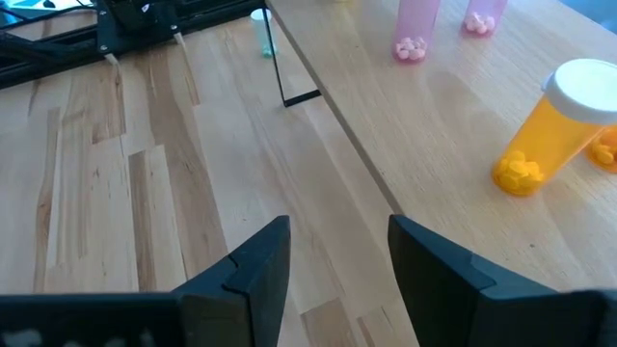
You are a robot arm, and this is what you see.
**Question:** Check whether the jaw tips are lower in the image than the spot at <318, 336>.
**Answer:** No.

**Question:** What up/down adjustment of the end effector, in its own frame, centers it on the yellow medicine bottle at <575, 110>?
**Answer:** It's 0.039 metres up.

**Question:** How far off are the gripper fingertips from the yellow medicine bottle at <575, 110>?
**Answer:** About 0.088 metres straight-line.

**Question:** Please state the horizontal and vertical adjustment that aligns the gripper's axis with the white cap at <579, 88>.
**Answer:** Shift 0.080 metres right and 0.046 metres up.

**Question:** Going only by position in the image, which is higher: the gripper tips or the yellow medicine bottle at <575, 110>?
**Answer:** In the image, the yellow medicine bottle at <575, 110> appears higher than the gripper tips.

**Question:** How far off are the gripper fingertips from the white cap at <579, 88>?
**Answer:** About 0.093 metres straight-line.

